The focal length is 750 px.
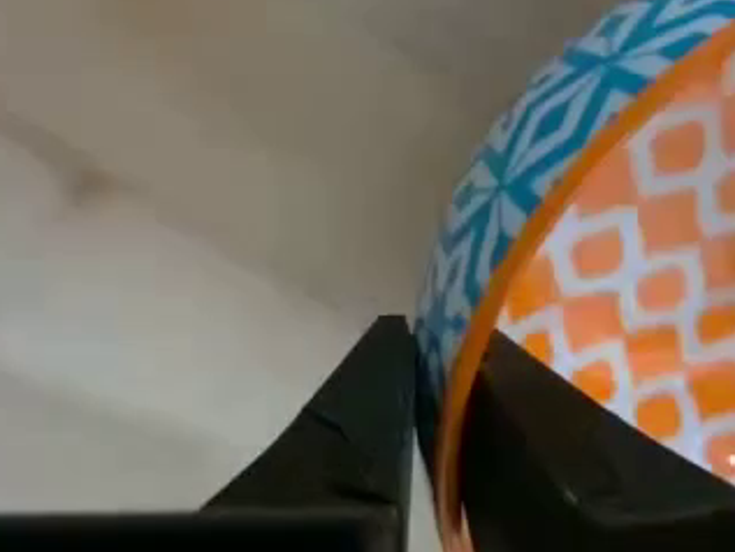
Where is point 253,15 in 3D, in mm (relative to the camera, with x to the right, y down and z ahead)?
(-19, -44, 125)

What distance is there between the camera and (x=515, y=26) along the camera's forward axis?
0.429ft

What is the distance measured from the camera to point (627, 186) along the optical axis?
122 mm

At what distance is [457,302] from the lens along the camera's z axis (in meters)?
0.087

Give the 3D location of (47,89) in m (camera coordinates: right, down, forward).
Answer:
(-0.055, -0.032, 0.127)

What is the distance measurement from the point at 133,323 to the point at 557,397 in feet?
0.324

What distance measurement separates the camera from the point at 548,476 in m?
0.066

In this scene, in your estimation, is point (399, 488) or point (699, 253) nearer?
point (399, 488)

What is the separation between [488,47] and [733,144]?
0.146 feet

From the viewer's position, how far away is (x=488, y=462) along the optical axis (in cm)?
8.5

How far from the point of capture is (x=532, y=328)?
0.124 meters

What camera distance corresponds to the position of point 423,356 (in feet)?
0.310

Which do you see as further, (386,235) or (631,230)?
(386,235)

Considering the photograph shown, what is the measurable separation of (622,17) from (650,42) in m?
0.011

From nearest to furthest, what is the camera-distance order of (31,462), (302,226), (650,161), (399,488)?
(399,488), (650,161), (302,226), (31,462)

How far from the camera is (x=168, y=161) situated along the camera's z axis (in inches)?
5.36

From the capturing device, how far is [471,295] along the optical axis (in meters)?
0.084

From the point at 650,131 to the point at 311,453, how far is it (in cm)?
8.0

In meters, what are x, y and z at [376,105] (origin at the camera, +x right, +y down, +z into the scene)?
(0.002, -0.031, 0.135)

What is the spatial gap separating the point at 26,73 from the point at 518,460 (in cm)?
10.2

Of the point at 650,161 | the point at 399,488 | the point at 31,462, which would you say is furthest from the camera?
the point at 31,462

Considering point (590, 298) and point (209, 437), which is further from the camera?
point (209, 437)

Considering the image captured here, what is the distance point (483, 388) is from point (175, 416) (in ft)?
0.325
